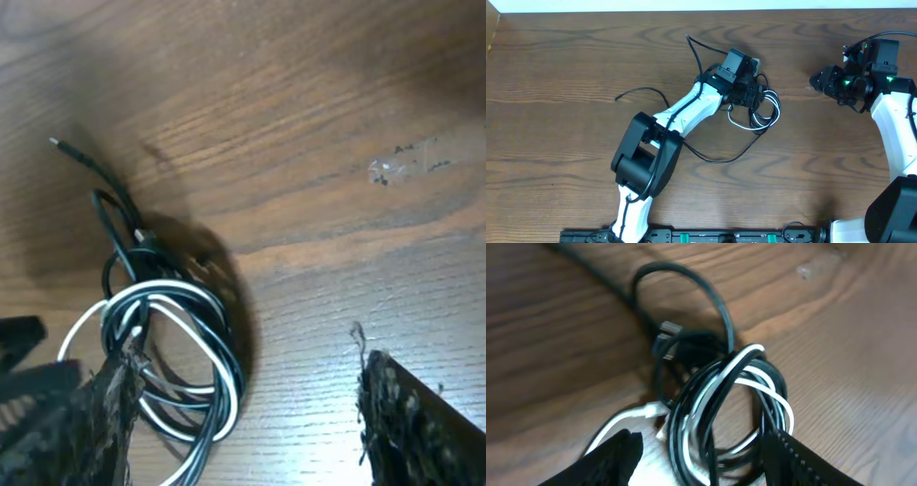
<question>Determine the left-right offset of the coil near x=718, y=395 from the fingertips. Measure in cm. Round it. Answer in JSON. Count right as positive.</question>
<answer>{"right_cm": 1}</answer>
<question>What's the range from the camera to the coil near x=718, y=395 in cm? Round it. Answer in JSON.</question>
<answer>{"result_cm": 13}</answer>
